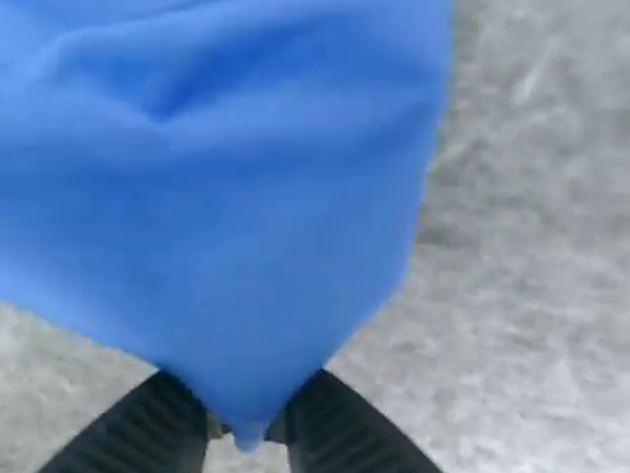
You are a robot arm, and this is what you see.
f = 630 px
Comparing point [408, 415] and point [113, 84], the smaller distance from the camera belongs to point [113, 84].
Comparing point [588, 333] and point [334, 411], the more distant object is point [588, 333].
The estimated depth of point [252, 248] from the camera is 0.126 metres.
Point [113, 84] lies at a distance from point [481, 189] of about 0.073 metres.
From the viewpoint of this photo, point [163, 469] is 0.094 metres away.
